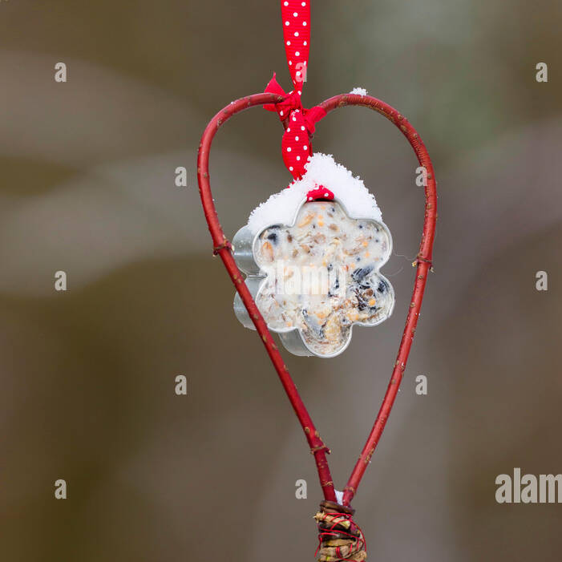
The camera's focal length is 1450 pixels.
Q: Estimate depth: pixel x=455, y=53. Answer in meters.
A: 0.997 meters from the camera.
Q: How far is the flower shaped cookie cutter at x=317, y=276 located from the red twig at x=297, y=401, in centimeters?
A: I get 6.4 centimeters.
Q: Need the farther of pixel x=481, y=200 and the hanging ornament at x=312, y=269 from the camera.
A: That would be pixel x=481, y=200.
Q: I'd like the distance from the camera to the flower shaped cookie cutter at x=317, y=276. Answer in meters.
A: 0.736 meters.
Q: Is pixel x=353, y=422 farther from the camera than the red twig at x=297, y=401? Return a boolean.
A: true
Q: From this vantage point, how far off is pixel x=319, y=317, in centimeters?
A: Looks like 73.6 centimeters.
